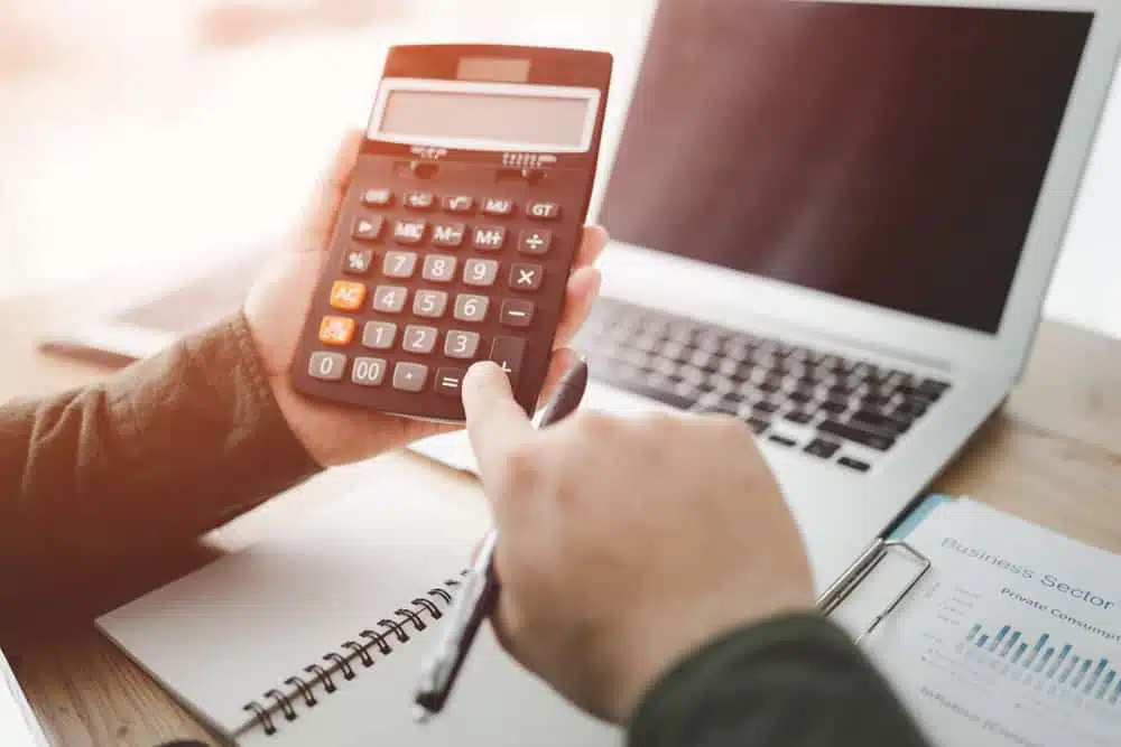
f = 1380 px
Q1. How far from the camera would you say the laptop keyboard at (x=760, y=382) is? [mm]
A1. about 726 mm

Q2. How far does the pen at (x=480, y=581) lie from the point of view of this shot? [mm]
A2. about 481 mm

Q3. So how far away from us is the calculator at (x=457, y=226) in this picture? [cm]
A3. about 65.2 cm

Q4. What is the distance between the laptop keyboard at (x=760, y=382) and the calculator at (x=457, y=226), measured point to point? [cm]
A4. about 18.7 cm

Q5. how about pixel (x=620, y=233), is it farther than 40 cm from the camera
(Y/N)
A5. Y

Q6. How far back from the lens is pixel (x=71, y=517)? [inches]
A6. about 23.6 in

